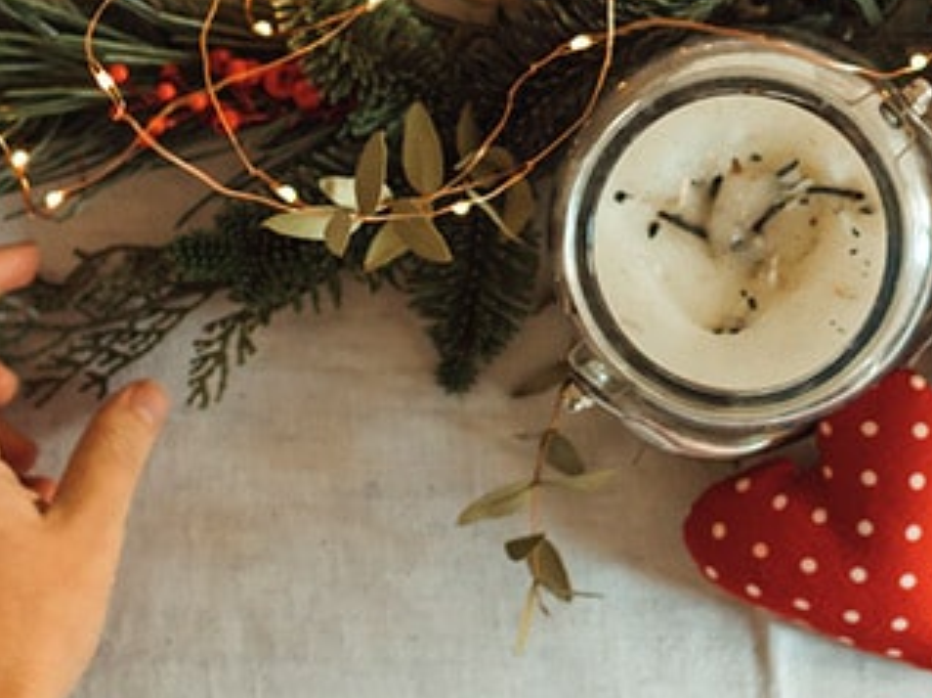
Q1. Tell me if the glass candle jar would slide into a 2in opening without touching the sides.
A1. no

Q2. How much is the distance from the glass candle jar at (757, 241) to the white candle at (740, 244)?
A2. 0.2in

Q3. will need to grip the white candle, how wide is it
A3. 3.1in

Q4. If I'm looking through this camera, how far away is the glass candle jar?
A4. 27.9in

